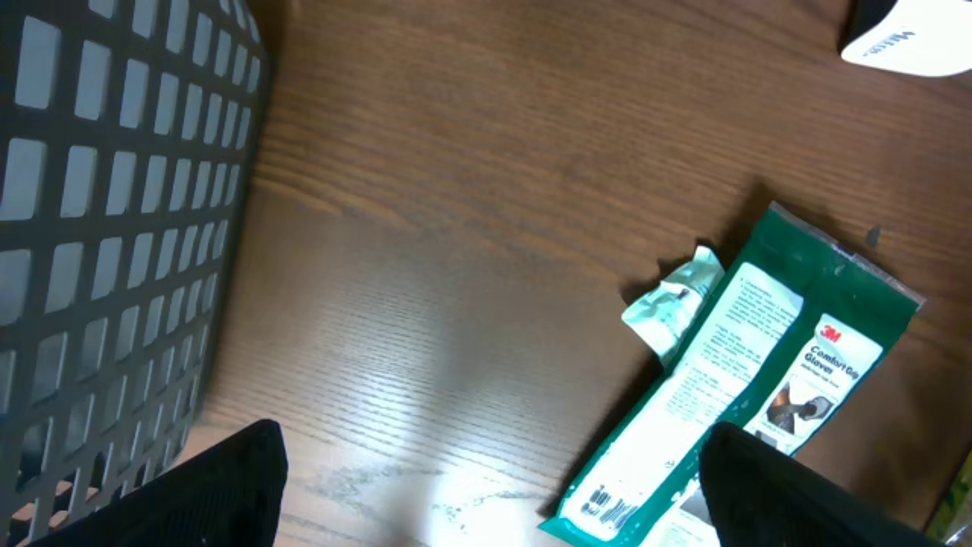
* **the packet at <659, 316> L-R distance from jaws:** Right by 13 centimeters
* **remaining end effector advance to the packet at <659, 316>:** 24 centimeters
